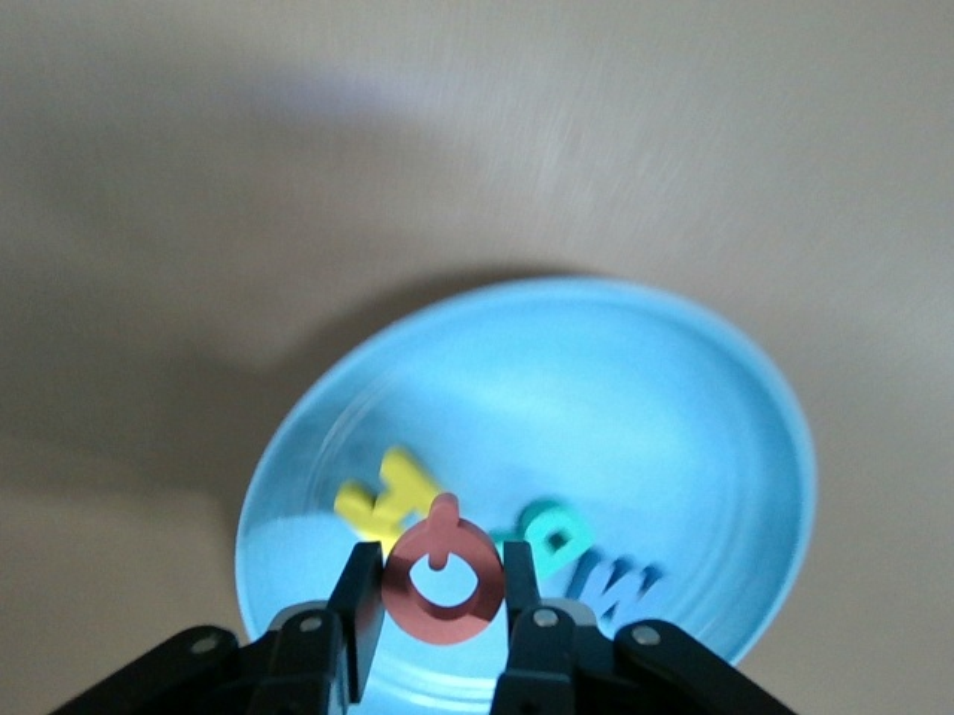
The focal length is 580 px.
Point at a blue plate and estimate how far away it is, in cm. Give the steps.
Location: (598, 401)
Edges: (266, 449), (813, 477)
Span in the image = sqrt((813 - 266)^2 + (477 - 449)^2) = 548 px
True span ≈ 18.1 cm
Depth = focal length * true span / span in the image = 580 * 18.1 / 548 = 19.2 cm
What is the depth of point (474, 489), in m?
0.202
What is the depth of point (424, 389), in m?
0.185
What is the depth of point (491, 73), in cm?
16.2
